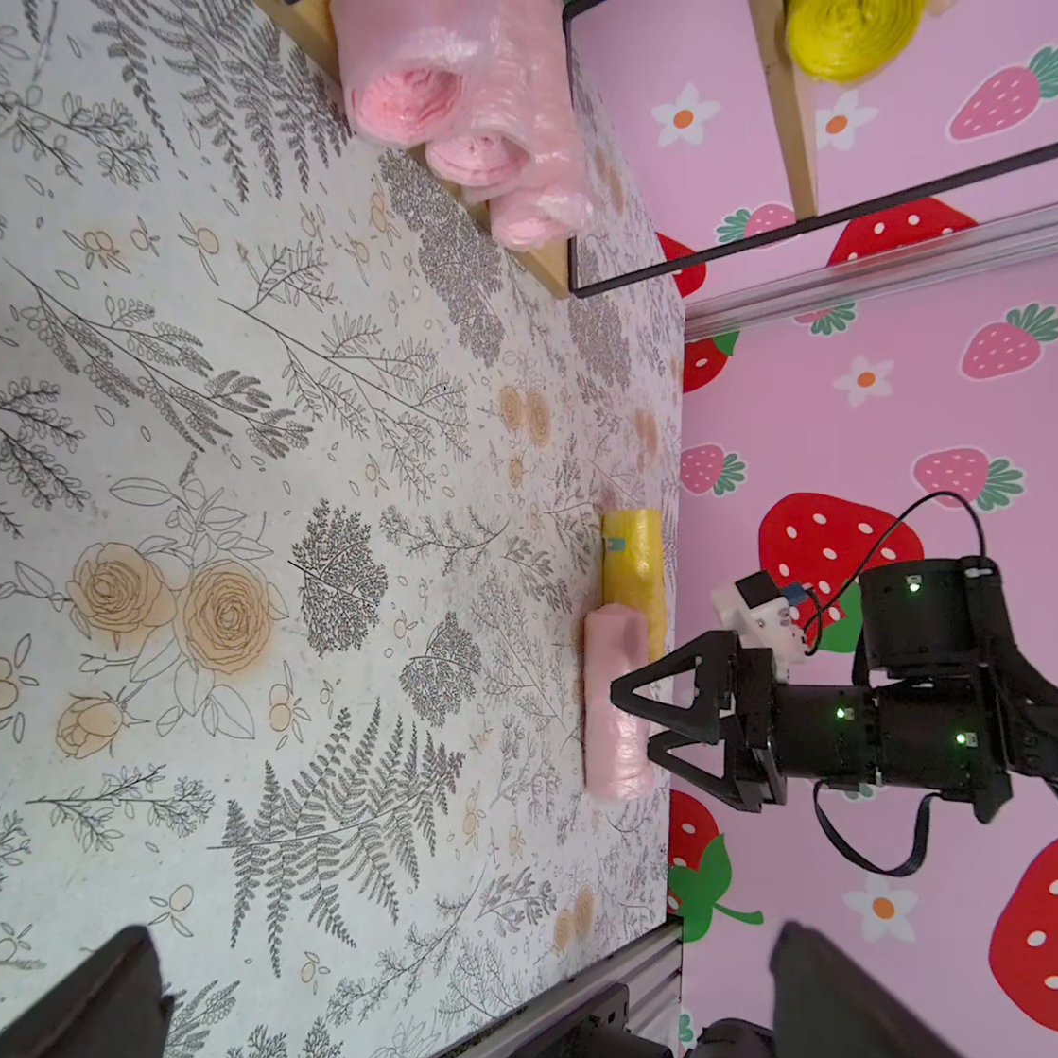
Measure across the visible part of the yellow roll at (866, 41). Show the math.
Actual span ≈ 4.6 cm
Edges: (788, 41), (910, 41)
Apparent span = 910 − 788 = 122 px
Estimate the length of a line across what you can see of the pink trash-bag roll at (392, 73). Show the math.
Actual span ≈ 5.8 cm
Edges: (340, 73), (478, 73)
Apparent span = 478 − 340 = 138 px
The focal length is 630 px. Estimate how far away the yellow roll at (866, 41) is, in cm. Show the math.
Distance = focal length × actual span ÷ apparent span = 630 × 4.6 ÷ 122 = 23.8 cm
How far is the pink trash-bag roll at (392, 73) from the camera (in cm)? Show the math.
Distance = focal length × actual span ÷ apparent span = 630 × 5.8 ÷ 138 = 26.5 cm
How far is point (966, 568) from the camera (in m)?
0.355
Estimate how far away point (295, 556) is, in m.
0.257
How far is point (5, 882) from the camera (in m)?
0.169
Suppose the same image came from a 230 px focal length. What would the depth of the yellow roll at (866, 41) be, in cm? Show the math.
Distance = focal length × actual span ÷ apparent span = 230 × 4.6 ÷ 122 = 8.7 cm
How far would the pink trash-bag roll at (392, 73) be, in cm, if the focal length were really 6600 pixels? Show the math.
Distance = focal length × actual span ÷ apparent span = 6600 × 5.8 ÷ 138 = 277.4 cm
